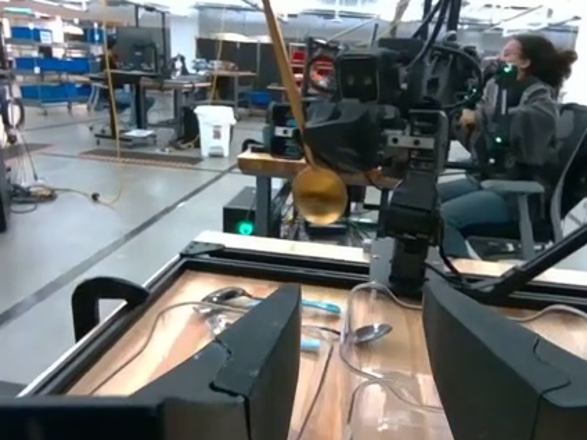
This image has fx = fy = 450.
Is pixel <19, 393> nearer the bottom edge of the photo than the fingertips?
yes
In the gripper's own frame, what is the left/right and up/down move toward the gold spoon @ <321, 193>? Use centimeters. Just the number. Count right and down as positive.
-1.4, 5.2
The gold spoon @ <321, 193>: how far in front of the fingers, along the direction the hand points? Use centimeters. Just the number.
28.4
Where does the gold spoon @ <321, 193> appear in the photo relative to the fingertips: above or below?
above
